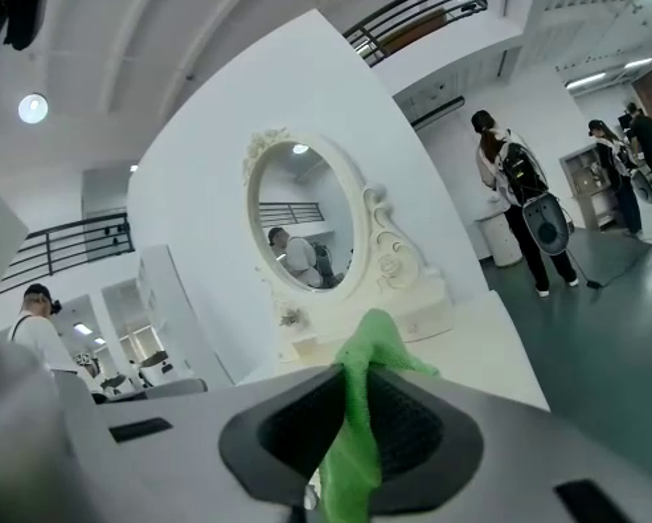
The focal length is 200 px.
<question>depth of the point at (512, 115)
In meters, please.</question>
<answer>Estimated at 1.73 m.</answer>
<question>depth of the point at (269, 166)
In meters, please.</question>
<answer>Estimated at 0.77 m.</answer>
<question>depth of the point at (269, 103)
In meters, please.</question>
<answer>Estimated at 0.67 m.</answer>
